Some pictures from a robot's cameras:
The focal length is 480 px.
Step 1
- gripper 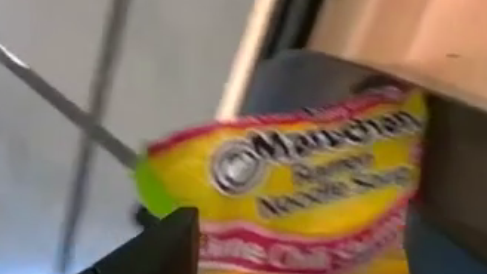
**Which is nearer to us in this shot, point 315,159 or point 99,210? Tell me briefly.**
Point 315,159 is in front.

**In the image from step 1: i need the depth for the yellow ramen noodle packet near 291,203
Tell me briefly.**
About 0.188 meters from the camera.

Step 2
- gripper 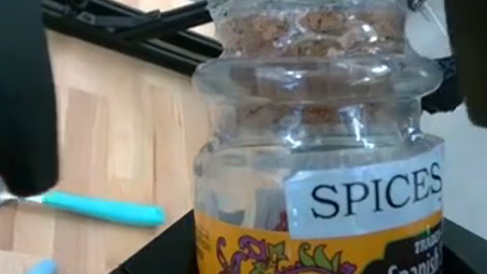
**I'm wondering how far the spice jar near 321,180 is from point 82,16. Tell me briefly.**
My estimate is 0.562 meters.

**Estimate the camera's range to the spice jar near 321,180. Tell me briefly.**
Looks like 0.061 meters.

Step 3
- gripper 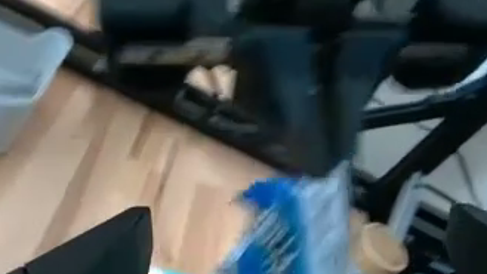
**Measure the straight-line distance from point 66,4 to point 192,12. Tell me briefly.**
roughly 0.561 meters

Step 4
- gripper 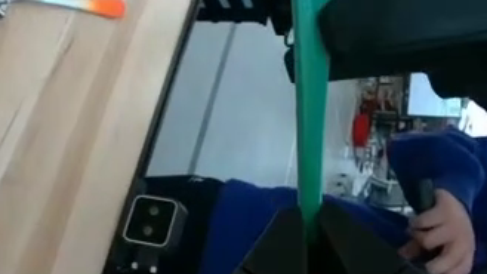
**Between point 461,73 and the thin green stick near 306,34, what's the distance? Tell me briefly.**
0.097 meters or so.

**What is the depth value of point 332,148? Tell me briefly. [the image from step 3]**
It's about 0.194 meters away.

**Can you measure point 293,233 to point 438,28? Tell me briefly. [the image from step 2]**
About 4.274 meters.

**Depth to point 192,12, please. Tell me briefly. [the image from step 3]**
It's roughly 0.203 meters from the lens.

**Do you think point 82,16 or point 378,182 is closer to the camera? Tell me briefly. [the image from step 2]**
Looks like point 378,182.

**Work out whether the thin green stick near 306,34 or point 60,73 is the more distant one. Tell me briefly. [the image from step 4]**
Point 60,73, by depth.

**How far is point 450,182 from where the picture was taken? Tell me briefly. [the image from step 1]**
Close to 0.232 meters.

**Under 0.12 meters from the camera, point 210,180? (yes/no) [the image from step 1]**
no

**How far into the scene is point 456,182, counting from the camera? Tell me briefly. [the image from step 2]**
About 2.729 meters.

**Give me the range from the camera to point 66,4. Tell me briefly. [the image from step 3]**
Somewhere near 0.695 meters.

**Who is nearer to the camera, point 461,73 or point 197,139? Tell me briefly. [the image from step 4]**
Point 461,73, by the look of it.

